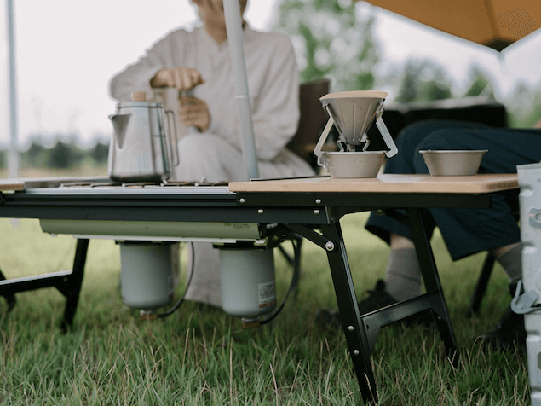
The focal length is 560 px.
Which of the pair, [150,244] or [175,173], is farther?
[175,173]

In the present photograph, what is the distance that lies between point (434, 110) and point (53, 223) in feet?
25.9

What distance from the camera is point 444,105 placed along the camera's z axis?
28.4 feet

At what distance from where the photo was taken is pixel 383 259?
369 cm

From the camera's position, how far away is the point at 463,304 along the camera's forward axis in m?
2.41

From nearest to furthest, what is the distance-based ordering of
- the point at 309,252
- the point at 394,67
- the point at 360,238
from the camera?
the point at 309,252, the point at 360,238, the point at 394,67

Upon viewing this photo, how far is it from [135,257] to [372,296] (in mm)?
808

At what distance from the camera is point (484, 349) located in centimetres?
171

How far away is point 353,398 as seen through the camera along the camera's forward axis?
4.43ft

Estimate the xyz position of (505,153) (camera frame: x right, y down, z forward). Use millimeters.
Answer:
(721, -150, 1707)

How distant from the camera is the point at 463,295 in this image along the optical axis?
257 centimetres

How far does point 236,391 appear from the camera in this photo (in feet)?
4.65

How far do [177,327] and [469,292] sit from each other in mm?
1418

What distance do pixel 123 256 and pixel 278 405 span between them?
76 cm

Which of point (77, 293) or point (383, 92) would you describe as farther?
point (77, 293)

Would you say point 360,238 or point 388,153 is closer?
point 388,153

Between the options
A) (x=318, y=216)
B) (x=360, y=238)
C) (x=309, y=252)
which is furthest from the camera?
(x=360, y=238)

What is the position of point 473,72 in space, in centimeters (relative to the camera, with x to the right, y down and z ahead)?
(966, -623, 2652)

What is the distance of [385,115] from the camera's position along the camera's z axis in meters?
5.87

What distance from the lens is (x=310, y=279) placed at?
3008 millimetres

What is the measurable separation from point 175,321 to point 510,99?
63.4ft

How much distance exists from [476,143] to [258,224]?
0.76 m

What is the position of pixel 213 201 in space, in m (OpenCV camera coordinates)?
(-0.14, 0.00, 1.34)
